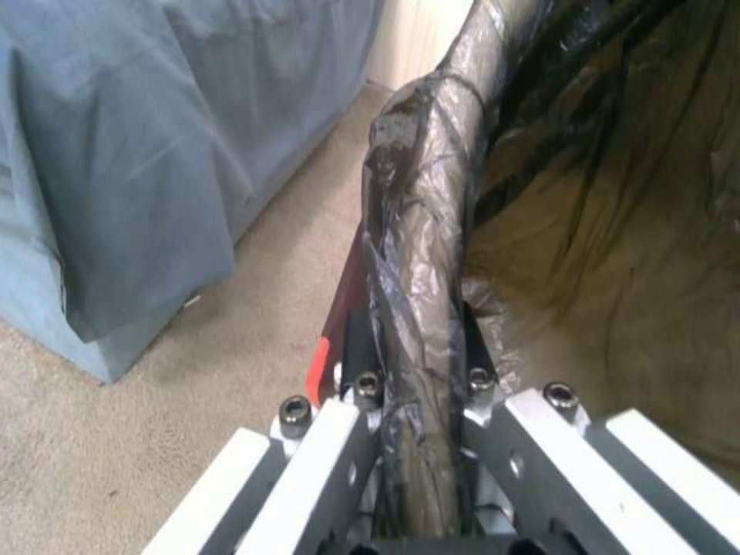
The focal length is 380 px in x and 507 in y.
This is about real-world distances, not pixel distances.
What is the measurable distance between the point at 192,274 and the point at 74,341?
0.211 metres

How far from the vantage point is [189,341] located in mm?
487

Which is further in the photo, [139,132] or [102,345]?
[102,345]

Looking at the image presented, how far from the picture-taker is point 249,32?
1.064 ft

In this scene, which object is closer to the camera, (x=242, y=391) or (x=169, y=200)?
(x=169, y=200)

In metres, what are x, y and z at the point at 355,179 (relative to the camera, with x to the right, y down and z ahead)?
(-0.025, -0.147, 0.724)

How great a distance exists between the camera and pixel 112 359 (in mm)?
419

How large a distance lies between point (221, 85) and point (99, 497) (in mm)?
327

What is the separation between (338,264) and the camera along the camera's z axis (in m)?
0.601

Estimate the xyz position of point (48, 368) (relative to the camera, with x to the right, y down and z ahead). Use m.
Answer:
(-0.370, 0.074, 0.438)

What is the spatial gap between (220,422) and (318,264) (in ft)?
0.746

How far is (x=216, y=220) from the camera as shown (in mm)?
296

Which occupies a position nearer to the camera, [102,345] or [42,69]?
[42,69]

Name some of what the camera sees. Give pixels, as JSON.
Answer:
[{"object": "dark bag liner", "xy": [420, 255]}]

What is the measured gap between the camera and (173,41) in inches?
9.83

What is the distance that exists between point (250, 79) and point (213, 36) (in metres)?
0.056

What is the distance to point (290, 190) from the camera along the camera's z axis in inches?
26.39

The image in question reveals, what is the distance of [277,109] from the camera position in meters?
0.399
